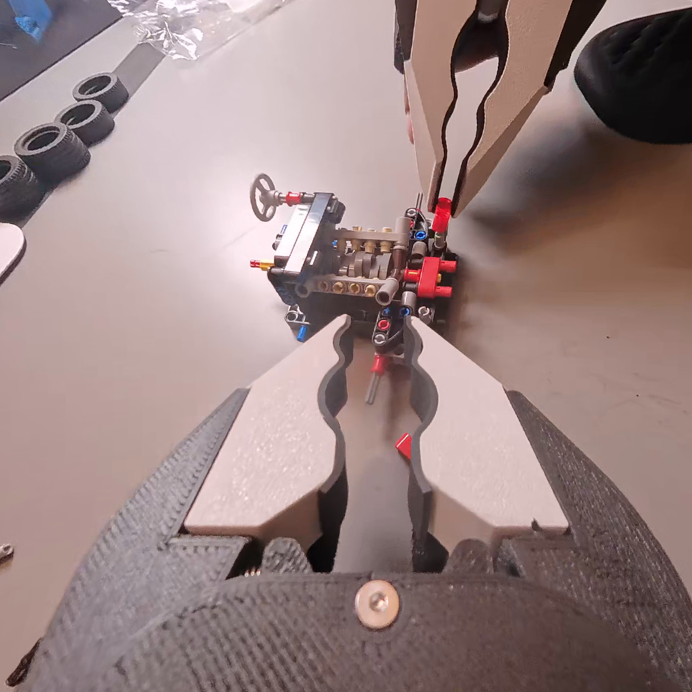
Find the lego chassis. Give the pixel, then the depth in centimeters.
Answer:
[354, 268], 17.8 centimeters

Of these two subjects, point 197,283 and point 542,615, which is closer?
point 542,615

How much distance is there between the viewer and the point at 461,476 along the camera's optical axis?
0.230 feet

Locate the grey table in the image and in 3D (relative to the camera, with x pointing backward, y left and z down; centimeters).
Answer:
(133,296), at (-24.6, 13.1, -3.1)

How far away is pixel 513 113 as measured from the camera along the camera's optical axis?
0.519 ft

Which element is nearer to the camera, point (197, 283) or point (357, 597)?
point (357, 597)

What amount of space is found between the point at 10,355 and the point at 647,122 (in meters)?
0.42

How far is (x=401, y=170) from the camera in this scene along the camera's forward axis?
256 mm

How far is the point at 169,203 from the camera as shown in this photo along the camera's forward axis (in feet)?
0.93

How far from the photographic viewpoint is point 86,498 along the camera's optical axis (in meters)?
0.19

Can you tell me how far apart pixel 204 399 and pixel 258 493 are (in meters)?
0.14

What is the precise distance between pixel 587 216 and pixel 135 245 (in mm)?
294

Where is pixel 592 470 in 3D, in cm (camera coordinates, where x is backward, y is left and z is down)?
(-7.0, -5.1, 2.6)

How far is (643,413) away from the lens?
0.15 meters

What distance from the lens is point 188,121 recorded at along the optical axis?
0.33 metres

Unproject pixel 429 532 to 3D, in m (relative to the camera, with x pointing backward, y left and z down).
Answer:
(-0.073, -0.018, 0.039)

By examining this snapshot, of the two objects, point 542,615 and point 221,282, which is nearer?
point 542,615

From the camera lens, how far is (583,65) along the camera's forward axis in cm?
25.5

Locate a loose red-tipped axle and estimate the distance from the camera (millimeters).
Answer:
[376, 376], 173 millimeters

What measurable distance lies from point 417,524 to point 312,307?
111 mm
